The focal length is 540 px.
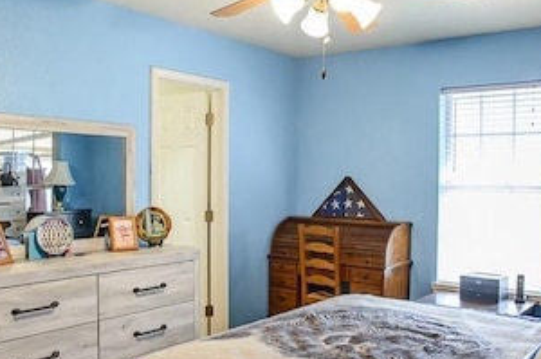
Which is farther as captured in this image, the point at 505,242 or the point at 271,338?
the point at 505,242

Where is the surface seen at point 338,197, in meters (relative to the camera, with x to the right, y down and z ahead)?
(0.59, 0.16, 4.65)

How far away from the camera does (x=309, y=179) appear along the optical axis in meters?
4.87

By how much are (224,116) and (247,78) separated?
1.40 feet

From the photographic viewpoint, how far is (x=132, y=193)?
142 inches

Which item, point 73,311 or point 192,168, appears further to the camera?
point 192,168

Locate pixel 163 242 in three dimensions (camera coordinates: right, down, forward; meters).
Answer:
(-0.71, 0.43, 3.69)

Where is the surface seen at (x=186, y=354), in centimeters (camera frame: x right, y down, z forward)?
(-31, 66, 204)

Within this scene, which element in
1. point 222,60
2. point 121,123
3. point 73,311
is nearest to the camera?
point 73,311

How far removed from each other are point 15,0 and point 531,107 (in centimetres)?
331

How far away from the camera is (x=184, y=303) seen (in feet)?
11.0

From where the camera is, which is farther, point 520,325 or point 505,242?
point 505,242

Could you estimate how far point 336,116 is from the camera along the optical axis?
471 cm

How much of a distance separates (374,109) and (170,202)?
6.19 ft

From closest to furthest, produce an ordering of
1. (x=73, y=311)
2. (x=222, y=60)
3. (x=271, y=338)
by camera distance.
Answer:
(x=271, y=338) → (x=73, y=311) → (x=222, y=60)

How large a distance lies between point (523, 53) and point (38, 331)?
349 centimetres

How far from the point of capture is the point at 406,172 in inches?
169

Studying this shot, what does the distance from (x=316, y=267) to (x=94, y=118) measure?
1.90m

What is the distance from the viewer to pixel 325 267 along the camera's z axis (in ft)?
13.4

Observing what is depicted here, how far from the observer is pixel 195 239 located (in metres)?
4.42

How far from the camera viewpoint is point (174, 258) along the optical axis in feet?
10.8

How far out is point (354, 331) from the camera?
2.35m

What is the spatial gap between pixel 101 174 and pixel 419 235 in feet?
7.84
